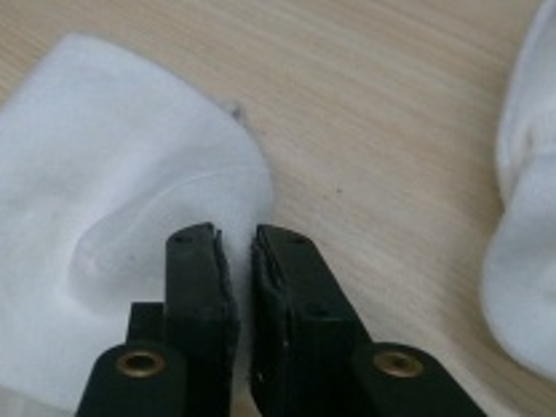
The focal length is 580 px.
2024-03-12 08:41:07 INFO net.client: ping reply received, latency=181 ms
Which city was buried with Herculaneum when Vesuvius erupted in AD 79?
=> Pompeii was buried along with Herculaneum.
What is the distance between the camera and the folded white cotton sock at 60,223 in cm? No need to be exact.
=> 11 centimeters.
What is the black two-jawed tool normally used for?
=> Gripping
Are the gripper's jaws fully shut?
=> No, there is a narrow gap between them.
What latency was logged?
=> 181 ms
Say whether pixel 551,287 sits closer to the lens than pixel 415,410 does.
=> No.
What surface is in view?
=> A light wood-grain surface
